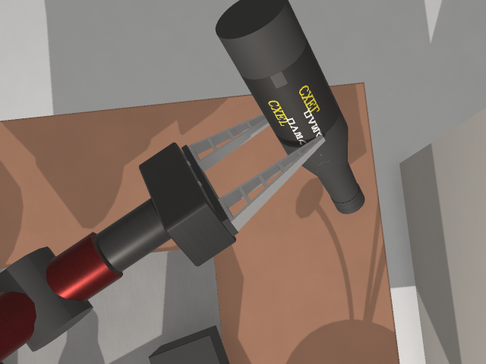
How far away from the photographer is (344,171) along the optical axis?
56.6 centimetres

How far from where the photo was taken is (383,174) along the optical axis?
4.890ft

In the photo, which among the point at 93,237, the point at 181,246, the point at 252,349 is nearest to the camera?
the point at 181,246

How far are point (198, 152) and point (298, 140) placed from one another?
0.376 feet

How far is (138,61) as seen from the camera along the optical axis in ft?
5.063

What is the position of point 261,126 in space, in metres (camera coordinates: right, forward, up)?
(0.017, 0.562, 0.051)

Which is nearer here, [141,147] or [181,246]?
[181,246]

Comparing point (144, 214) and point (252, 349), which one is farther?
point (252, 349)

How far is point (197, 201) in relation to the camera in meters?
0.488

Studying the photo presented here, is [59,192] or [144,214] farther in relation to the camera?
[59,192]

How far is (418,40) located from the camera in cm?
152.5

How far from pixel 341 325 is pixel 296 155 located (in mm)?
212

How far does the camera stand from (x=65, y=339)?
0.632m

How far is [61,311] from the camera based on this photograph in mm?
513

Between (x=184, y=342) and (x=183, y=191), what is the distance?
0.511 ft

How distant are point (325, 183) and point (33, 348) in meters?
0.297

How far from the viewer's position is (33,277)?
1.695 ft

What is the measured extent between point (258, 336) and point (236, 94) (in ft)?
3.193

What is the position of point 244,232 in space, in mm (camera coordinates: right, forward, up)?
(1, 641, -53)

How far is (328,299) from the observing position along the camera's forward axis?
2.069 feet

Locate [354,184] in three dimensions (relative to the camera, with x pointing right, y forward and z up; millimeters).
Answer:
(106, 584, -3)

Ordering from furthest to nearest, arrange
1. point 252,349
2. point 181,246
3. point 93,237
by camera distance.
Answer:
point 252,349 → point 93,237 → point 181,246

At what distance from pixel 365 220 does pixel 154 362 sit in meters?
0.256
